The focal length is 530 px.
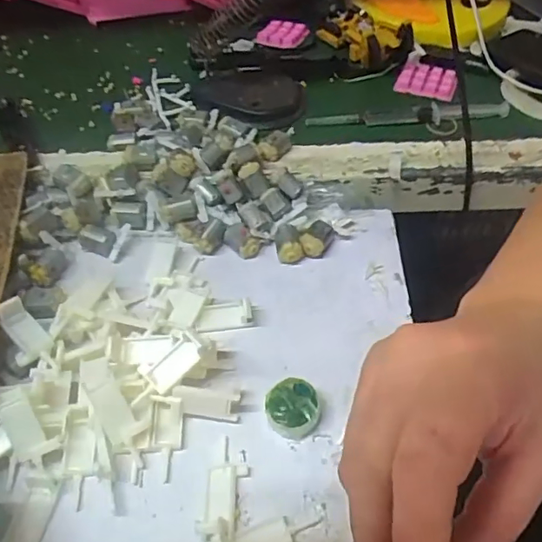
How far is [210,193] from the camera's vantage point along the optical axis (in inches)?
16.95

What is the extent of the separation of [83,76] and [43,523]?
1.483 ft

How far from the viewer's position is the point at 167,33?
2.086ft

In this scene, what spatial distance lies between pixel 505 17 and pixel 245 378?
53.7 cm

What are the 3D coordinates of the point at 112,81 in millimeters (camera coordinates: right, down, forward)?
(-171, -204, 567)

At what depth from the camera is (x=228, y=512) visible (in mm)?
294

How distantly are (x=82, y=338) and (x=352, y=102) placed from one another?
1.142 ft

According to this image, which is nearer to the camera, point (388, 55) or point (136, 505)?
point (136, 505)

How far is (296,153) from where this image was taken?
471 millimetres

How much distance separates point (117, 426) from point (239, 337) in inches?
3.96

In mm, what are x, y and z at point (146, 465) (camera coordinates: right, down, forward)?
(-74, 116, 313)

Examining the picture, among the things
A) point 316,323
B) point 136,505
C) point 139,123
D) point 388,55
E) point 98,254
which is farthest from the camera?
point 388,55

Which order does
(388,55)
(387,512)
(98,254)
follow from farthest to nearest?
1. (388,55)
2. (98,254)
3. (387,512)

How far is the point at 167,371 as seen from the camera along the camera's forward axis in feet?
1.049

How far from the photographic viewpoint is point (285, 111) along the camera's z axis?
517 millimetres

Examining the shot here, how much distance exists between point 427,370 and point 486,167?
1.074ft

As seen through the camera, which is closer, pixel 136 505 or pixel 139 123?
pixel 136 505

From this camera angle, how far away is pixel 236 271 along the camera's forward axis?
1.335 feet

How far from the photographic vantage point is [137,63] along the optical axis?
23.13 inches

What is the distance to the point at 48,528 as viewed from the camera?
29.3 centimetres

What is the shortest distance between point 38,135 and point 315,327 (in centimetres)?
34.3

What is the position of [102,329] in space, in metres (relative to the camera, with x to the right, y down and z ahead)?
(-0.116, 0.040, 0.363)
